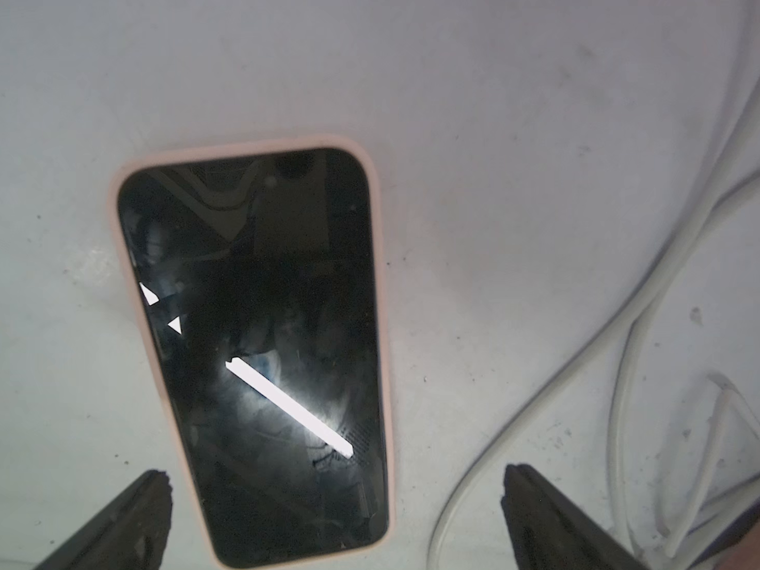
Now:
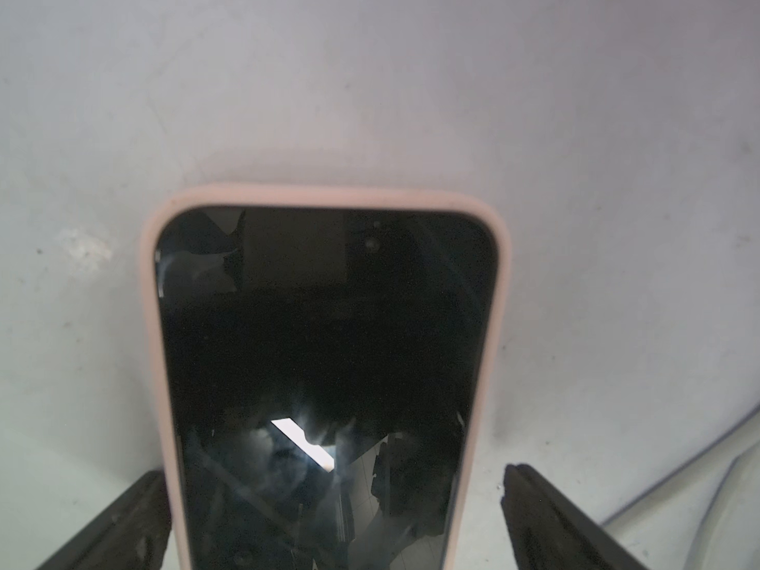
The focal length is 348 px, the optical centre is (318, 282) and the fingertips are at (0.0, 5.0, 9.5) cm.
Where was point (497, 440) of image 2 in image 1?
[414, 338]
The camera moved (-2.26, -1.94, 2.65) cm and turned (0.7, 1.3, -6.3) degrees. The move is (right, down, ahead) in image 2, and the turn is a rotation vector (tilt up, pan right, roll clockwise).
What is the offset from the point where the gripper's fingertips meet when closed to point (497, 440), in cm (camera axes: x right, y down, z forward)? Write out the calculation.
Match in image 1: (414, 338)
Lens distortion: small
Corrected for the turn = (414, 338) rotated by (-0.7, -1.3, 6.3) degrees = (399, 352)
Disparity in x = 399 - 497 = -98 px
Pixels from centre = 399 - 318 = 81 px
Depth = (focal length × move right - pixels from centre × move ahead) / disparity = (348 × (-2.26) - 81 × 2.65) / (-98) = (-786.48 - 214.65) / (-98) = -1001.13 / (-98) = 10.2 cm
Right of the camera ≈ 5.3 cm
Down from the camera ≈ 4.4 cm
Offset = (right, down, depth) - fingertips = (5.3, 4.4, 10.2) - (0.0, 5.0, 9.5) = (5.3, -0.6, 0.7) cm
Between the fingers? no
